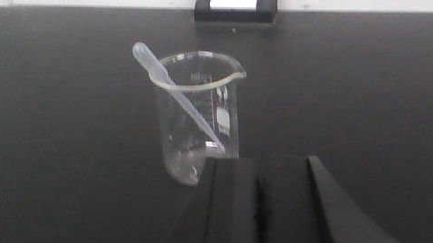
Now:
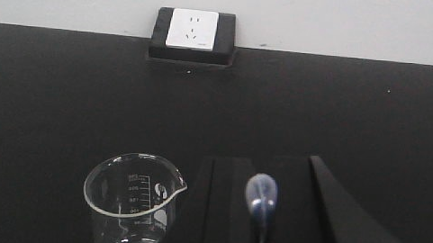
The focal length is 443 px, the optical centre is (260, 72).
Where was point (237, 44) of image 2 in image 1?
[279, 5]
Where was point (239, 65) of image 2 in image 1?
[283, 22]
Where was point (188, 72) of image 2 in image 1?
[233, 30]
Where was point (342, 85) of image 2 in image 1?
[390, 31]
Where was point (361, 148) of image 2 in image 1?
[417, 75]
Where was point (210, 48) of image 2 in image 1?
[253, 7]
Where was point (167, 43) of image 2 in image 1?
[212, 6]
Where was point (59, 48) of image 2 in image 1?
[109, 20]
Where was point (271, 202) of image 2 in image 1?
moved
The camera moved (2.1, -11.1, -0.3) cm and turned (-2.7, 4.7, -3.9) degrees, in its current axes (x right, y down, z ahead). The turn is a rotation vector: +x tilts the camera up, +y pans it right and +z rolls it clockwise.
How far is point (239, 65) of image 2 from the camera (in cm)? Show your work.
In image 1: (283, 22)
Lens distortion: small
Corrected for the turn = (283, 22) rotated by (2.7, -4.7, 3.9) degrees = (251, 1)
Shift in y = 1 - 65 = -64 px
Pixels from centre = 1 - 72 = -71 px
Depth = (focal length * move down - pixels from centre * move ahead) / shift = (443 * (-11.1) - (-71) * (-0.3)) / (-64) = (-4917.3 - 21.3) / (-64) = -4938.6 / (-64) = 77.2 cm
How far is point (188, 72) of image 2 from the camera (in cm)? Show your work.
In image 1: (233, 30)
Lens distortion: small
Corrected for the turn = (233, 30) rotated by (2.7, -4.7, 3.9) degrees = (200, 5)
Shift in y = 5 - 72 = -67 px
Pixels from centre = 5 - 72 = -67 px
Depth = (focal length * move down - pixels from centre * move ahead) / shift = (443 * (-11.1) - (-67) * (-0.3)) / (-67) = (-4917.3 - 20.1) / (-67) = -4937.4 / (-67) = 73.7 cm
